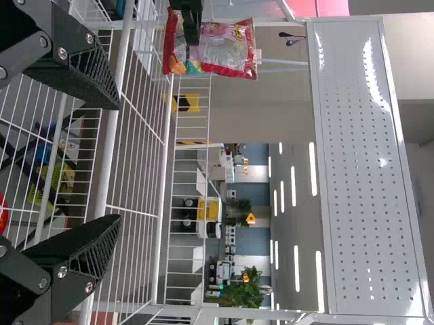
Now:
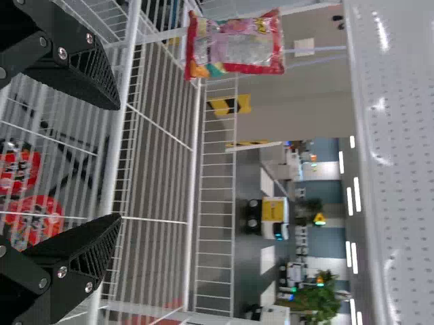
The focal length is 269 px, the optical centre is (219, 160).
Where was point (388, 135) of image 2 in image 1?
[339, 143]
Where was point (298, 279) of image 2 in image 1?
[226, 276]
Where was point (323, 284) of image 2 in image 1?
[248, 280]
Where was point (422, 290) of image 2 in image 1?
[361, 268]
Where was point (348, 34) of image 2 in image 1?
[310, 53]
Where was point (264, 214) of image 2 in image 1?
[199, 213]
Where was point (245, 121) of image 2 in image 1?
[194, 121]
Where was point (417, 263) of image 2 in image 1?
[358, 248]
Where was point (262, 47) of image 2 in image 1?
[238, 52]
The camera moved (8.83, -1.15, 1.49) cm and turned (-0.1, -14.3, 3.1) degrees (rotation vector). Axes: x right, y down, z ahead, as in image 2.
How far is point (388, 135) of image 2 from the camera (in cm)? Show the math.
Match in image 1: (339, 143)
Lens distortion: small
Corrected for the turn = (339, 143) rotated by (0.1, 14.3, -3.1) degrees = (430, 130)
Shift in x = 430 - 388 = 42 px
Pixels from centre = 430 - 219 = 211 px
Depth = (focal length * move right - pixels from centre * move ahead) / shift = (269 * 8.83 - 211 * 1.49) / 42 = (2375.27 - 314.39) / 42 = 2060.88 / 42 = 49.1 cm
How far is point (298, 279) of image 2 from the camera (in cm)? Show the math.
Match in image 1: (226, 276)
Lens distortion: small
Corrected for the turn = (226, 276) rotated by (0.1, 14.3, -3.1) degrees = (302, 278)
Shift in x = 302 - 298 = 4 px, too small to triangulate
Depth ≈ 780.8 cm
